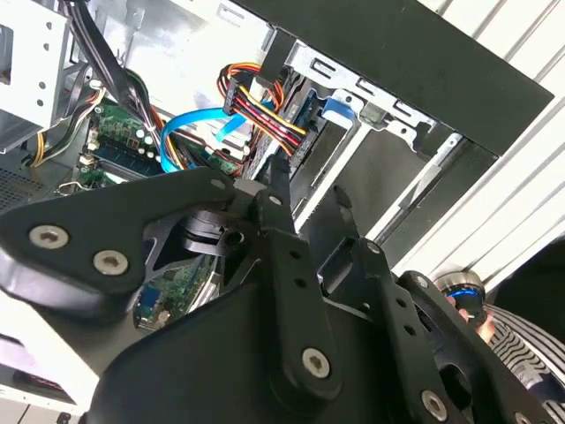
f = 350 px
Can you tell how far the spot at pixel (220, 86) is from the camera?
Around 20.8 cm.
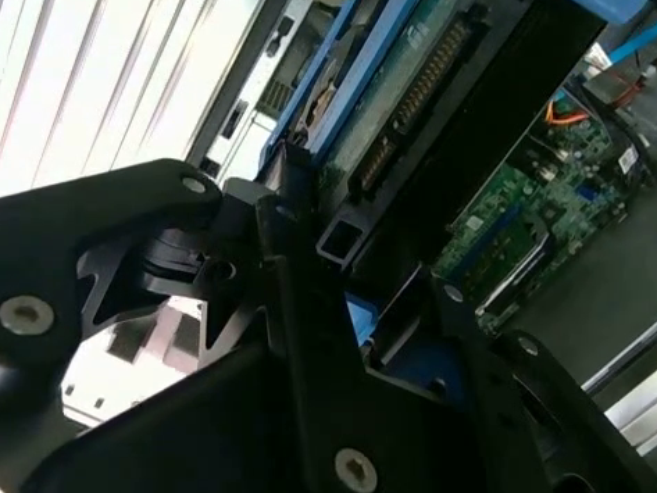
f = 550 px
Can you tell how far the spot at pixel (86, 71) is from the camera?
Around 47.7 cm.
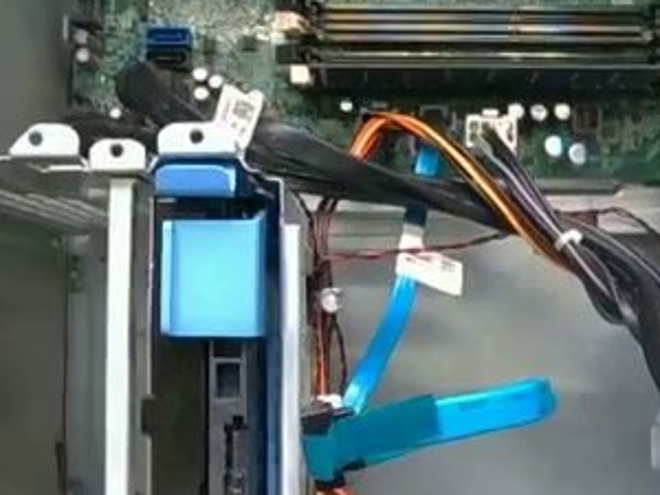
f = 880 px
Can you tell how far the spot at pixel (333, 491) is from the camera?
Around 25.4 cm.
